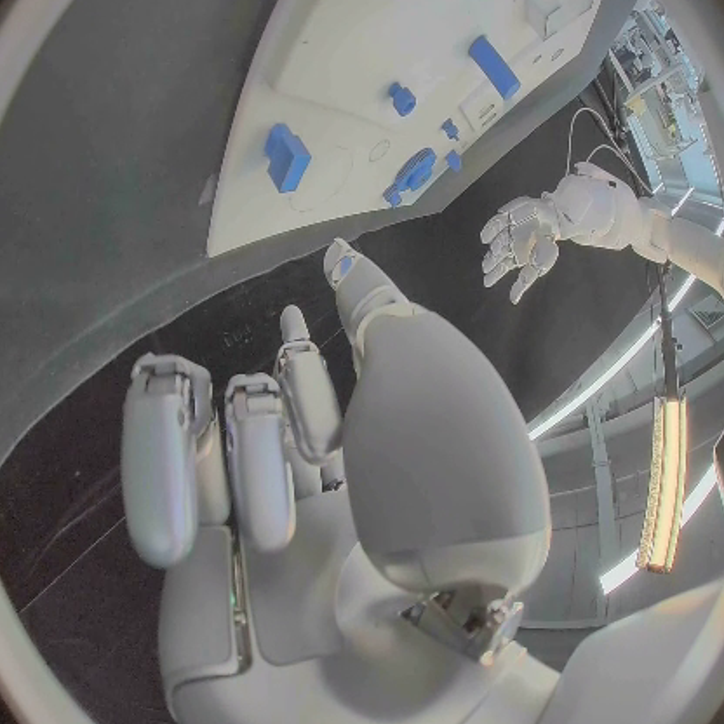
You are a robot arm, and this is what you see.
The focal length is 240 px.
Depth check: which is nearer the camera, the point seen at (411, 174) or the point at (556, 484)? -> The point seen at (411, 174).
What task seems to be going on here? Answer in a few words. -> Placing or handling pieces on a board
What's the z-distance of the point at (500, 288) from the camera? -> Looks like 962 mm.
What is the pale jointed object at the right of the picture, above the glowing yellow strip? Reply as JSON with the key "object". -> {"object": "robot hand and arm"}
how far away is the point at (249, 214) from the camera in this shot -> It's roughly 144 mm from the lens.
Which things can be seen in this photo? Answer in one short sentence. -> Two robot hands, a white board with blue pieces on it, a dark surface, cables and bright lights are in view.
